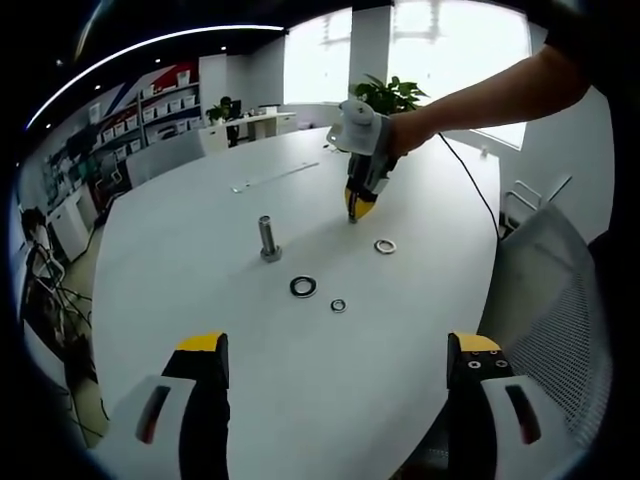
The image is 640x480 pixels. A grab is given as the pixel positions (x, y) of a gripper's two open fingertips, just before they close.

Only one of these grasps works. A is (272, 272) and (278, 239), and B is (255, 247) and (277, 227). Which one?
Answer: B

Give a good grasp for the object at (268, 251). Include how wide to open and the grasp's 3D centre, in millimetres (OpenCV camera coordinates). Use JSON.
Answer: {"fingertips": [[252, 237], [284, 238]], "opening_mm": 49, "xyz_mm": [-90, -10, 291]}

